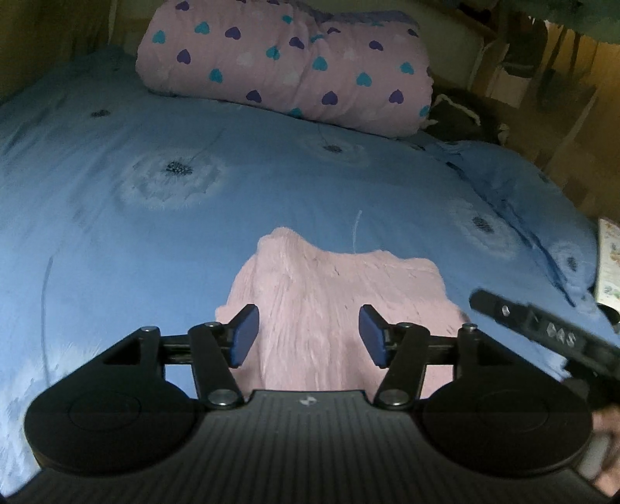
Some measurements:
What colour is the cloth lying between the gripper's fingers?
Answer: The cloth is pale pink.
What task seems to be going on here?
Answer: It looks like a piece of fabric or clothing is being handled on the bed, perhaps to fold it or pick it up.
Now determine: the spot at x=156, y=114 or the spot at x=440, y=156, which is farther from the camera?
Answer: the spot at x=440, y=156
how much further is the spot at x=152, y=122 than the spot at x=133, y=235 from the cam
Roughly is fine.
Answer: 25 cm
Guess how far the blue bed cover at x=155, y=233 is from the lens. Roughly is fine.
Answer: 30 cm
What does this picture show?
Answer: A black two-fingered gripper is over a piece of pale pink cloth lying on a bed with a patterned blue cover, with a heart-patterned pillow or bolster at the far end.
